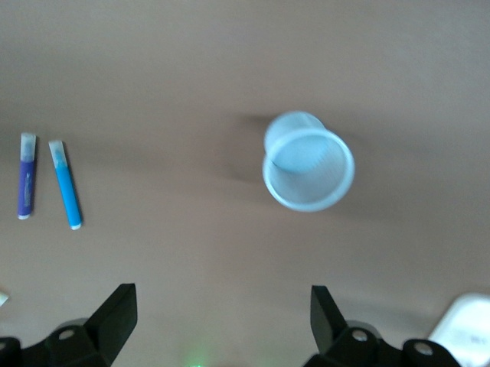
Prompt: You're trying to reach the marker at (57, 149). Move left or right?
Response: left

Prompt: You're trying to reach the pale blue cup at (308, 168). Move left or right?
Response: right

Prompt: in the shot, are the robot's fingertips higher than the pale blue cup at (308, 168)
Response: no

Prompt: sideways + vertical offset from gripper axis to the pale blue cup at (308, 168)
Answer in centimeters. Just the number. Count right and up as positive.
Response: 9.5, 5.4

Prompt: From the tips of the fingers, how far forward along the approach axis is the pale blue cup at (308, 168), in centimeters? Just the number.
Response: 23.5

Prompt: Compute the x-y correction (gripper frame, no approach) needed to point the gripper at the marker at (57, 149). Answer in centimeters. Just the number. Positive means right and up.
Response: -23.8, 8.0

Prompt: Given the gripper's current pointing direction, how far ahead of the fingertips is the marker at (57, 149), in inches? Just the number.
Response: 9.4

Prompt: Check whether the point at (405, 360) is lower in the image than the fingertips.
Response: yes

